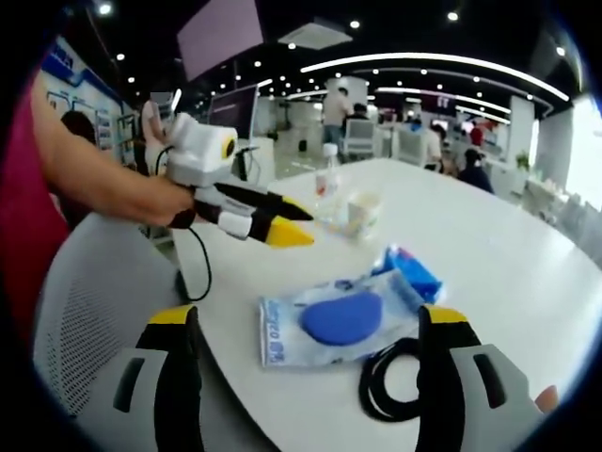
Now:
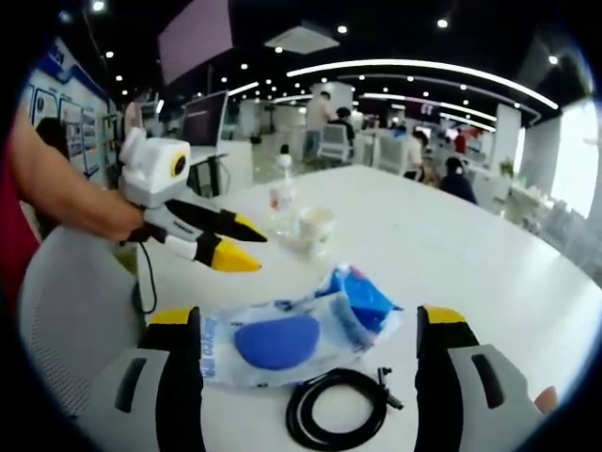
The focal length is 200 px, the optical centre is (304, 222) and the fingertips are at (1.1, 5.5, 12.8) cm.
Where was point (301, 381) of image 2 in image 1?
[373, 353]
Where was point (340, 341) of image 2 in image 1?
[402, 312]
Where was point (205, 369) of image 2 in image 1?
[274, 353]
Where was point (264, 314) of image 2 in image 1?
[326, 294]
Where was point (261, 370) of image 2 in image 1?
[332, 347]
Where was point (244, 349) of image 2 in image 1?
[311, 329]
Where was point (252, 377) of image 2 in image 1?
[324, 354]
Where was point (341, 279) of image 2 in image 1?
[393, 258]
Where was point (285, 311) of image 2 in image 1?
[346, 289]
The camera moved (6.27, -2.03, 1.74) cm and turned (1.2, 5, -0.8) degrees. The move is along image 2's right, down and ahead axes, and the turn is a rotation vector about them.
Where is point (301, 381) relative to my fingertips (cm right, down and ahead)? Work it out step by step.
In image 1: (373, 353)
Lens distortion: too large to triangulate
Estimated depth ≈ 16.2 cm
Right of the camera ≈ -0.3 cm
Down from the camera ≈ 16.9 cm
From the fingertips = (right, down, depth) − fingertips = (-0.3, 16.9, 16.2) − (1.1, 5.5, 12.8) = (-1.4, 11.4, 3.4) cm
Between the fingers? no
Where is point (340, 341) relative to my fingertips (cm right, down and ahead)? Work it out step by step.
In image 1: (402, 312)
Lens distortion: too large to triangulate
Estimated depth ≈ 20.8 cm
Right of the camera ≈ 4.4 cm
Down from the camera ≈ 14.4 cm
From the fingertips = (right, down, depth) − fingertips = (4.4, 14.4, 20.8) − (1.1, 5.5, 12.8) = (3.3, 8.9, 8.0) cm
Between the fingers? no
